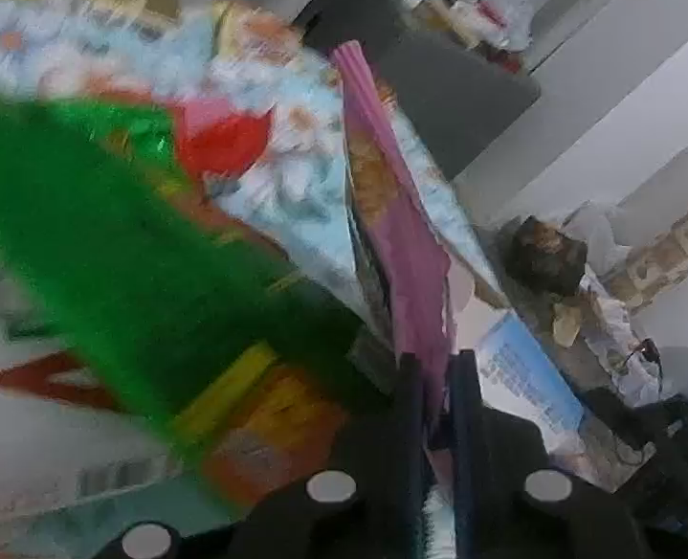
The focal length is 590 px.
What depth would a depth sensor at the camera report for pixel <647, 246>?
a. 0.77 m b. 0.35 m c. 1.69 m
c
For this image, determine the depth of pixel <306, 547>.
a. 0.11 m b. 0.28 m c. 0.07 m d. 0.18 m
c
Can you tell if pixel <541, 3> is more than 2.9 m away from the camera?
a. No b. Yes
a
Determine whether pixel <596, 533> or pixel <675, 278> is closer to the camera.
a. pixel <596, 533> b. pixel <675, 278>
a
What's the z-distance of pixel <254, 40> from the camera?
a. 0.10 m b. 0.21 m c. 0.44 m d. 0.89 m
c
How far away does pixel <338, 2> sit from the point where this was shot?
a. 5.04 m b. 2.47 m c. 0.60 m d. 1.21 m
d
